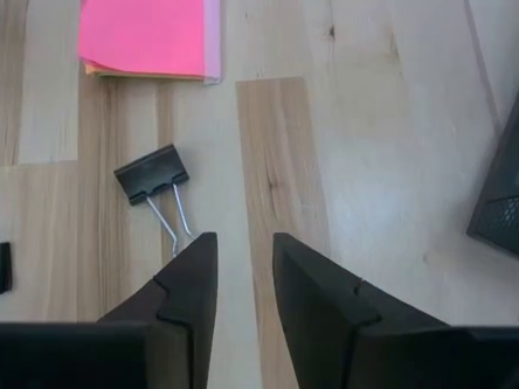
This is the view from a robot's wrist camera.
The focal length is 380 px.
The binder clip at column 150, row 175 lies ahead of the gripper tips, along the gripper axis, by 8 cm.
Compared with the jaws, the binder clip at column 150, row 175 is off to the left.
